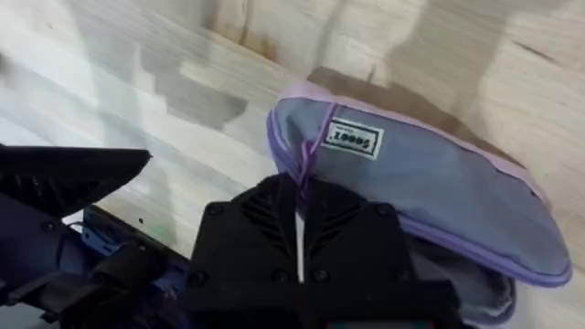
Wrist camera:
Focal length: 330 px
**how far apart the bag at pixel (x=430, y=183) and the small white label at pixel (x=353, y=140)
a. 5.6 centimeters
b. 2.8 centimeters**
a

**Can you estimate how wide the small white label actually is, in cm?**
2.0 centimeters

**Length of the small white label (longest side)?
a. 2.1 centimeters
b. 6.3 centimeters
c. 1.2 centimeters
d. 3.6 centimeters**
d

